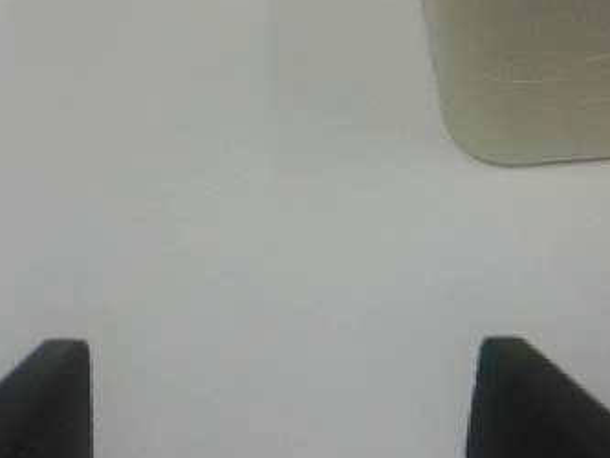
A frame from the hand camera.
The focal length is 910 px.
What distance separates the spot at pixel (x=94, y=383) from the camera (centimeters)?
34.8 centimeters
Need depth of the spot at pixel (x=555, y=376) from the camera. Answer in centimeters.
10.6 centimeters
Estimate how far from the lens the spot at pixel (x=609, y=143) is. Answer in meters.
0.386 meters
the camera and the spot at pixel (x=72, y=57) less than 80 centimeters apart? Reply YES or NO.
YES
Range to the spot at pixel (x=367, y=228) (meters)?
0.384 meters
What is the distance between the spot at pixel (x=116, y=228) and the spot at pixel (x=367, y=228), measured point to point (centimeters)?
10.7 centimeters
